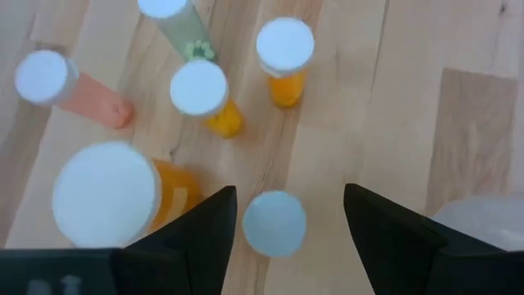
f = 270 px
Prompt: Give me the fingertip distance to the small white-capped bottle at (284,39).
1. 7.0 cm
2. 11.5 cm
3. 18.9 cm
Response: 1. 7.0 cm

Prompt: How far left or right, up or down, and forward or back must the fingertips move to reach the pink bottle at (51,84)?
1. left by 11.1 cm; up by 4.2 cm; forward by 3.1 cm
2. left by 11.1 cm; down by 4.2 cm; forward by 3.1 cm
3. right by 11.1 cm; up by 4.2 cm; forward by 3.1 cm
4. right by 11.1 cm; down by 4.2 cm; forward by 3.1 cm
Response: 1. left by 11.1 cm; up by 4.2 cm; forward by 3.1 cm

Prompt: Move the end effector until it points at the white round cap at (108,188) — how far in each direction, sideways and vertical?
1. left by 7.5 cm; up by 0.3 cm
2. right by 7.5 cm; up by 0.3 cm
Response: 1. left by 7.5 cm; up by 0.3 cm

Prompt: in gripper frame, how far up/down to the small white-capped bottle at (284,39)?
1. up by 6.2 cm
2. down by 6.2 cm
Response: 1. up by 6.2 cm

